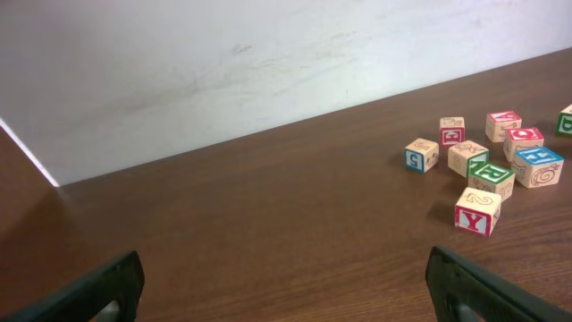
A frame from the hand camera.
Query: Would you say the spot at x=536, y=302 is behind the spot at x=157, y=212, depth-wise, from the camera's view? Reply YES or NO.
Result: NO.
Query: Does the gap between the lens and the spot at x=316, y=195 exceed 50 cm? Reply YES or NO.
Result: NO.
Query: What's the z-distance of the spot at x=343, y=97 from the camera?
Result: 61.1 cm.
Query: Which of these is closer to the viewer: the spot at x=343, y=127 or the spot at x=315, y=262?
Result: The spot at x=315, y=262.
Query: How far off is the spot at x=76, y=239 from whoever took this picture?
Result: 45.9 cm.
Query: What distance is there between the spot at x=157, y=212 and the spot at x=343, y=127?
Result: 35.5 cm.
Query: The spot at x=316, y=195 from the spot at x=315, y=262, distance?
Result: 11.2 cm.
